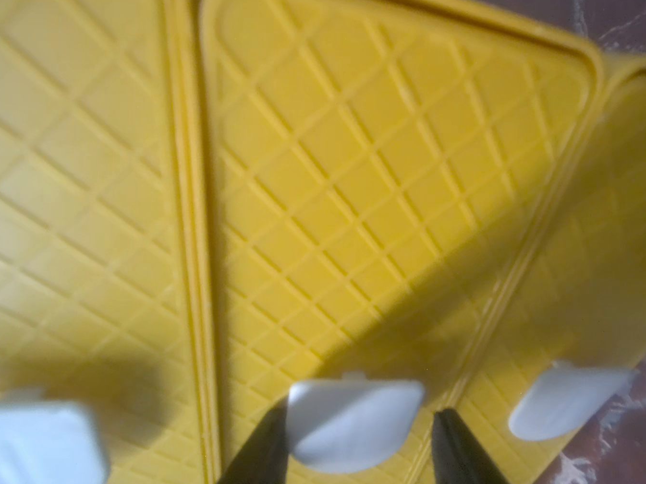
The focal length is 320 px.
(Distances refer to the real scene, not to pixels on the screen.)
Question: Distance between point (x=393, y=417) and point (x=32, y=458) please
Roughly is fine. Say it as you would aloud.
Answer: Seventy-eight millimetres.

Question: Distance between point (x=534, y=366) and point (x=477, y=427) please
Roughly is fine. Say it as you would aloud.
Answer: Thirty-one millimetres.

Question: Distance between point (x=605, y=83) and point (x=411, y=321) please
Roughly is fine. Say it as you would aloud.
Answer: Fifty-eight millimetres.

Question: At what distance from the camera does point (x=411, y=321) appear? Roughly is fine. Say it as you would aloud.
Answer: Seventy-seven millimetres.

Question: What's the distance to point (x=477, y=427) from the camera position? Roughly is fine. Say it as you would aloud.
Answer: One hundred nine millimetres.

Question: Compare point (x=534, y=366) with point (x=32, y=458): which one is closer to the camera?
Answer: Point (x=32, y=458).

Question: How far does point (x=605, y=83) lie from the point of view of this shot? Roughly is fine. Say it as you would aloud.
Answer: Fifty-two millimetres.

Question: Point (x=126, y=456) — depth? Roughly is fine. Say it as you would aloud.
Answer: Ninety-four millimetres.

